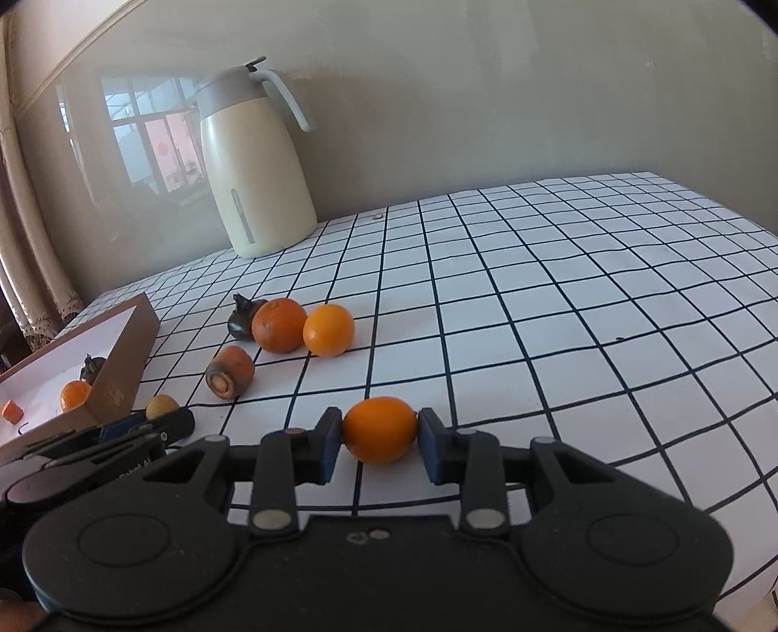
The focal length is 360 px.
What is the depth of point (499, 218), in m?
0.395
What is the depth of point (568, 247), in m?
0.299
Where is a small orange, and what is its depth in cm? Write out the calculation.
Pixel: (380, 430)
Opposite edges: (380, 396), (380, 465)
Span in the image = 465 - 396 = 69 px
Physical span ≈ 2.7 cm
Distance from the camera = focal length · physical span / span in the image = 360 · 2.7 / 69 = 14.1 cm
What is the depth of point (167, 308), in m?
0.424
